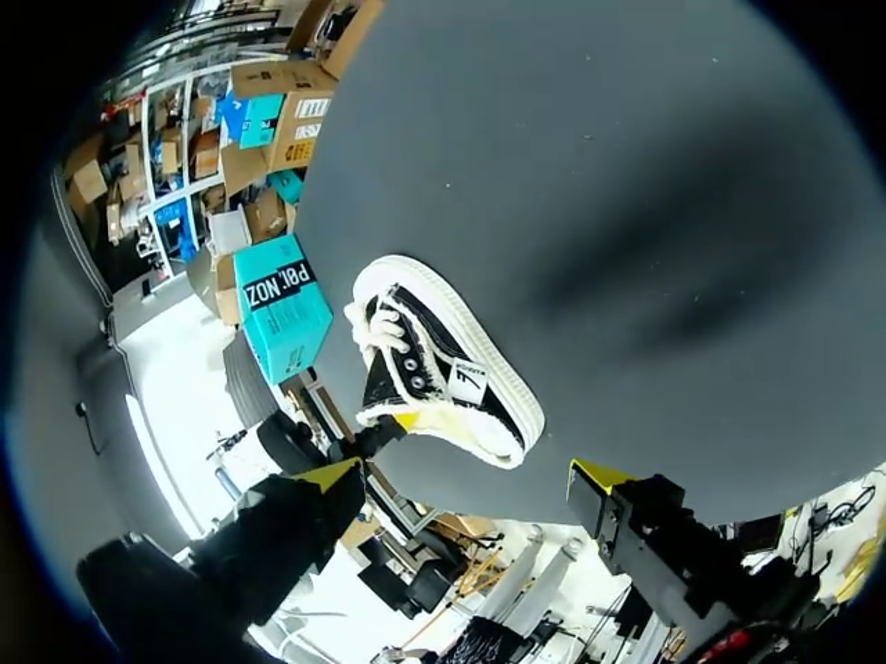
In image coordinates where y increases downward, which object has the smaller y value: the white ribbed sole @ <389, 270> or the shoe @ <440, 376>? the white ribbed sole
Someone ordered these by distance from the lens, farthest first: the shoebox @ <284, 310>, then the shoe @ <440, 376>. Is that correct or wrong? correct
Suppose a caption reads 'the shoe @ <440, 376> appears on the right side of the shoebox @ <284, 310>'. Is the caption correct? yes
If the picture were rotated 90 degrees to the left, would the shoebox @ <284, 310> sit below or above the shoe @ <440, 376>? below
